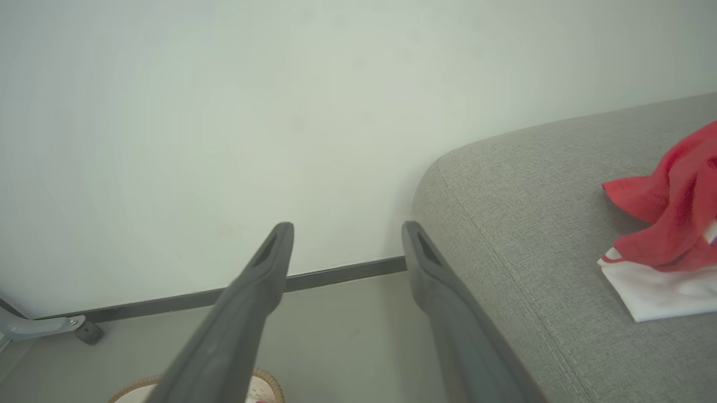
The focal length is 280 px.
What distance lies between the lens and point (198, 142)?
0.43 meters

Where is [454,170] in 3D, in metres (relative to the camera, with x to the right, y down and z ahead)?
(0.122, -0.068, 0.352)

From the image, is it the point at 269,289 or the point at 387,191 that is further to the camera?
the point at 387,191

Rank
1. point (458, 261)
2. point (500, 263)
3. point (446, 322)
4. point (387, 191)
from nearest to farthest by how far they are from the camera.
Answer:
point (446, 322) < point (500, 263) < point (458, 261) < point (387, 191)

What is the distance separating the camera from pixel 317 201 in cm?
51.7

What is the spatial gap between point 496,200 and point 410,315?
1.158 ft

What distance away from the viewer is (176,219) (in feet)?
1.71

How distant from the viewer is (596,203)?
8.85 inches

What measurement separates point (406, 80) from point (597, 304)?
357mm

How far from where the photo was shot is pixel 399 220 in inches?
21.86

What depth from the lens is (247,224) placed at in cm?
53.8

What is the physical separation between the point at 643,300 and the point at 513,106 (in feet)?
1.19

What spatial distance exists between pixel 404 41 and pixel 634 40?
334 mm

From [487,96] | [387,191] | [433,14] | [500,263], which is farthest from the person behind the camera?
[387,191]

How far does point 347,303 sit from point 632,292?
0.51 m

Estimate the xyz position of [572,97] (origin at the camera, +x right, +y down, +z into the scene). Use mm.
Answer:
(335, -200, 417)

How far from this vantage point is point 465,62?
0.39 m

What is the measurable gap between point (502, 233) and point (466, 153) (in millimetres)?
162

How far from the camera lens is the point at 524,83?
0.40 metres

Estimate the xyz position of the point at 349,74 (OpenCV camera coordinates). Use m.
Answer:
(-0.016, -0.215, 0.389)

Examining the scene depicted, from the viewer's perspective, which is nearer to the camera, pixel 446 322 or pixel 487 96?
pixel 446 322

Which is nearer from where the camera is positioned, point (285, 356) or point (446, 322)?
point (446, 322)

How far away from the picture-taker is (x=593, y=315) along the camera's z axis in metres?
0.17
